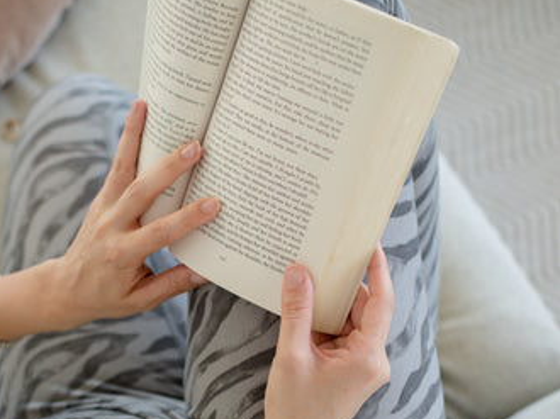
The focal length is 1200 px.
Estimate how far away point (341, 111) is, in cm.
72.0
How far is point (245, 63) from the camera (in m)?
0.741
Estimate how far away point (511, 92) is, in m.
1.368
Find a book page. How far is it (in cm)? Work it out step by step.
Pixel: (309, 141)
Edges: (265, 304), (350, 2)
Apparent size = √((350 - 265)² + (304 - 2)²) = 314 px
Physical size ≈ 19.3 cm
Distance from the camera = focal length × physical size / apparent size = 1200 × 19.3 / 314 = 73.8 cm
